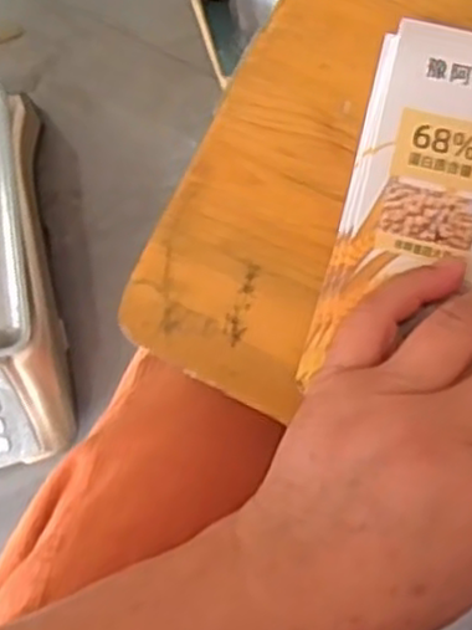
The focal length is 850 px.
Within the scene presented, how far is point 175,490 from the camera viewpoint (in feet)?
1.12

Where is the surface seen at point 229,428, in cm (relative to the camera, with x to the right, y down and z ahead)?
(-0.2, 4.2, 34.0)

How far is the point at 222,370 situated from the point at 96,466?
7.3cm

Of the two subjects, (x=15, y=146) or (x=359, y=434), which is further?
(x=15, y=146)

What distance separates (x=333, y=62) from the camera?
0.32 meters

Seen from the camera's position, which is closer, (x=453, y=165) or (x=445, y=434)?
(x=445, y=434)

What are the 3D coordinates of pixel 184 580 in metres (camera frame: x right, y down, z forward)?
(-0.015, 0.083, 0.291)

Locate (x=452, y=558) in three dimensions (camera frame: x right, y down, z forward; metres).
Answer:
(0.064, 0.070, 0.258)

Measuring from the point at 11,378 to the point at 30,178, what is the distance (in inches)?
7.23

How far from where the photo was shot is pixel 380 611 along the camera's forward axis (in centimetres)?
27.1

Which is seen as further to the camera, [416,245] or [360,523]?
[416,245]

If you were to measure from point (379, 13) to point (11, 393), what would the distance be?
22.49 inches

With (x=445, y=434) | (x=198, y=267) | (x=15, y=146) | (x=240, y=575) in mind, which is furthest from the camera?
(x=15, y=146)

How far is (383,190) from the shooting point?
306 mm

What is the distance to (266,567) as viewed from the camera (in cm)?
28.6

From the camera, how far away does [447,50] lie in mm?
305

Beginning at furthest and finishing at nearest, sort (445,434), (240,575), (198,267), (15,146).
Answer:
1. (15,146)
2. (198,267)
3. (240,575)
4. (445,434)

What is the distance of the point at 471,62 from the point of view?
30.4cm

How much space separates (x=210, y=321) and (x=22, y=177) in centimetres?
53.5

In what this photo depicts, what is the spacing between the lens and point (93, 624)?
11.53 inches

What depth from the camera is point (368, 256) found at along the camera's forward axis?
0.31m

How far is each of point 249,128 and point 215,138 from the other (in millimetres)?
13

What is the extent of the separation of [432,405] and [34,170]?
2.099 feet
